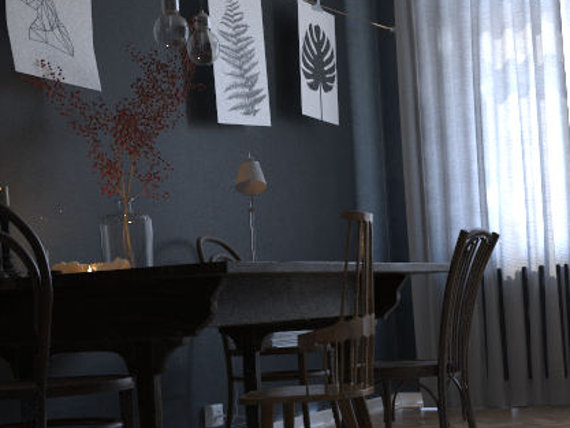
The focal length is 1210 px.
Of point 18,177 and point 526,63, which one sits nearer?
point 18,177

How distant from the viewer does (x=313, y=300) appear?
12.6 ft

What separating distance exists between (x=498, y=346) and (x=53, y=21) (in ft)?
10.4

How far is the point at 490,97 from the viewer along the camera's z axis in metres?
6.51

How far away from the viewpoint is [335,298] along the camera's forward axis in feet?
13.0

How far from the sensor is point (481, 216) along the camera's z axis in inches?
254

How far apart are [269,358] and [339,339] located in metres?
2.49

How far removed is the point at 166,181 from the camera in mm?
4967

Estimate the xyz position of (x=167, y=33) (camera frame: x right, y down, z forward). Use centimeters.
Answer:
(-36, -56, 379)

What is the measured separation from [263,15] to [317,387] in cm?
283

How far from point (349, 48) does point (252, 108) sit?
1.38m

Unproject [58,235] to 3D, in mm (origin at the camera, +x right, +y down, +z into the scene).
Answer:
(-796, 79, 4337)

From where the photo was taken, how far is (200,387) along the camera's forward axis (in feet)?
16.6

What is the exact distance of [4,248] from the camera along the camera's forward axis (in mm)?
3668

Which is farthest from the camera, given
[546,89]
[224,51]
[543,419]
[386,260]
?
[386,260]

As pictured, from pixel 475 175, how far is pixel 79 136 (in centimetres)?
271

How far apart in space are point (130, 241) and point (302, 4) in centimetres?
217

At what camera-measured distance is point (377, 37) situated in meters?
7.00

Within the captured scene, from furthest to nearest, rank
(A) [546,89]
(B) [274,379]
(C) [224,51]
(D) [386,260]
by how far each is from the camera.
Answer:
(D) [386,260], (A) [546,89], (C) [224,51], (B) [274,379]

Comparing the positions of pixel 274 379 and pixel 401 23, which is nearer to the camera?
pixel 274 379

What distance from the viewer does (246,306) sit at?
136 inches

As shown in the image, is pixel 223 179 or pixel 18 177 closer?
pixel 18 177

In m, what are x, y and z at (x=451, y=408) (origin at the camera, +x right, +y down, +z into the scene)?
(0.91, 1.06, 6.52)
